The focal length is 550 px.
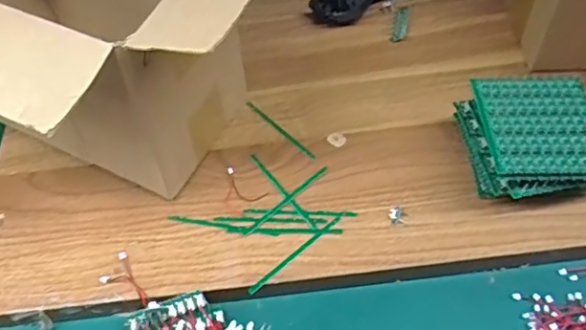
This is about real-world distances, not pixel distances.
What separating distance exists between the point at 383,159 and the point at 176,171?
0.17m

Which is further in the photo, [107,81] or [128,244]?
[128,244]

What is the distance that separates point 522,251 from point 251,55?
29.3 cm

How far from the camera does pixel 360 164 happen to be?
18.09 inches

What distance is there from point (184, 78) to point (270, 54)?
0.538 feet

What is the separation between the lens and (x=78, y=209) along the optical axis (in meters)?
0.45

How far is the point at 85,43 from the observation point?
1.032 feet

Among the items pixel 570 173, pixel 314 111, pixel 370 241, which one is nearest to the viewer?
pixel 570 173

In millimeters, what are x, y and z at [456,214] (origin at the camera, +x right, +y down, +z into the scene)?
(124, 37, 426)

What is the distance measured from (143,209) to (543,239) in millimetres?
304

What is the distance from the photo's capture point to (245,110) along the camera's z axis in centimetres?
49.8

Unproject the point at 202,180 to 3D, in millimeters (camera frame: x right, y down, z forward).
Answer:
(-75, 12, 456)

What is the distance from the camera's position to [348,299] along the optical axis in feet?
1.36

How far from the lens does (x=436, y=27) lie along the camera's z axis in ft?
1.77

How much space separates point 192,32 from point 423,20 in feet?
1.03

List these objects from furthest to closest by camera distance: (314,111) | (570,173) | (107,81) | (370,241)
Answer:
(314,111) > (370,241) > (570,173) > (107,81)

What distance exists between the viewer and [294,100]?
0.49 m

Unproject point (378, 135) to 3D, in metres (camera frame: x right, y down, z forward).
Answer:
(0.072, -0.026, 0.473)

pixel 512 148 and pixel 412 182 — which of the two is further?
pixel 412 182

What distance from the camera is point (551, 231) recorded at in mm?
414

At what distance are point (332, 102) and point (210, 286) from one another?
0.19 metres

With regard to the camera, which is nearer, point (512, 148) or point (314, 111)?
point (512, 148)

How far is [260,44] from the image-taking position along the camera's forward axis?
21.14 inches
